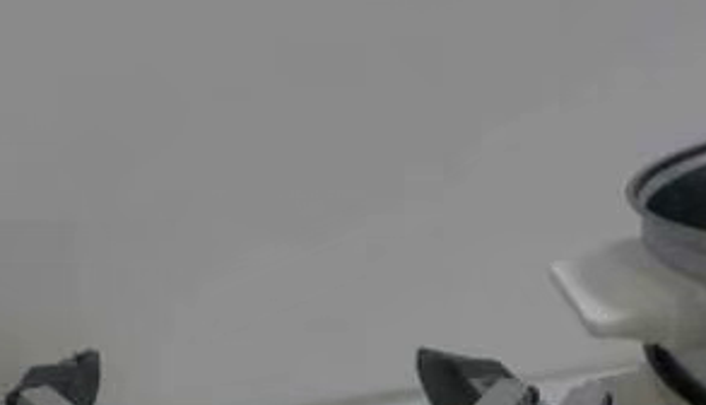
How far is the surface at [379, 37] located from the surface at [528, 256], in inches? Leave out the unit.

8.9

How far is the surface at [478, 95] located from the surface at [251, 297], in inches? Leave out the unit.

10.4

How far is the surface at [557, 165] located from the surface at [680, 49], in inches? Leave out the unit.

5.1

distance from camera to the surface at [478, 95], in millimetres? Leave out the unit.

690

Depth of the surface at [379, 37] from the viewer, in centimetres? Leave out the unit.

68.1

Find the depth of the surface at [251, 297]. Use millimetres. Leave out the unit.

719

